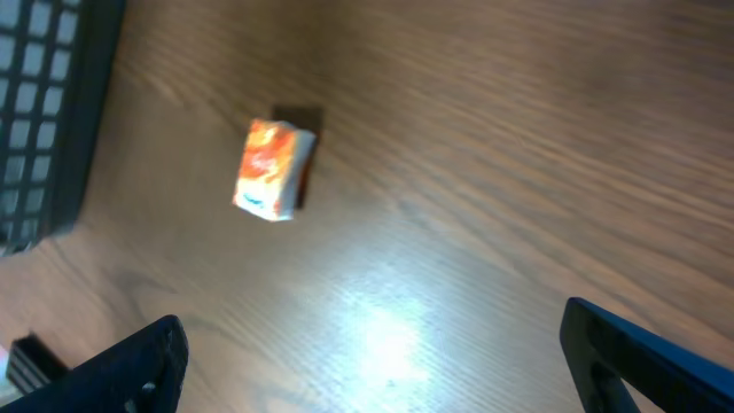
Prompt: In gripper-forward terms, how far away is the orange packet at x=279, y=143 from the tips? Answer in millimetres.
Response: I'd say 206 millimeters.

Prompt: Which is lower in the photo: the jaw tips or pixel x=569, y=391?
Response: In the photo, pixel x=569, y=391 appears lower than the jaw tips.

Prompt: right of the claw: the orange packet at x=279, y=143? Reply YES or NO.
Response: NO

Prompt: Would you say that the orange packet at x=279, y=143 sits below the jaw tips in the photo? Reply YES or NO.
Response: NO.

